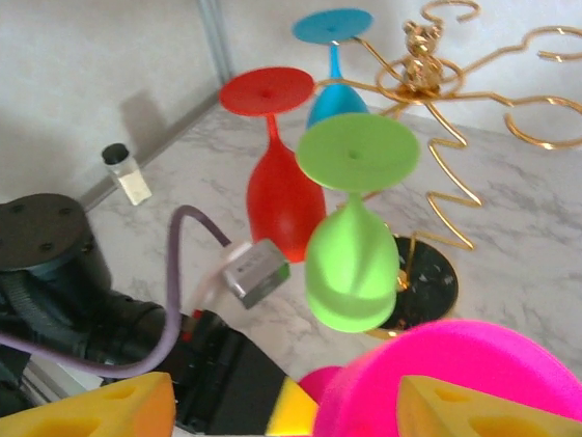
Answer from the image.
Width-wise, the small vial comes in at 44 mm.
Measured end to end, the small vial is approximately 108 mm.
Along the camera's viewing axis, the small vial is 672 mm out.
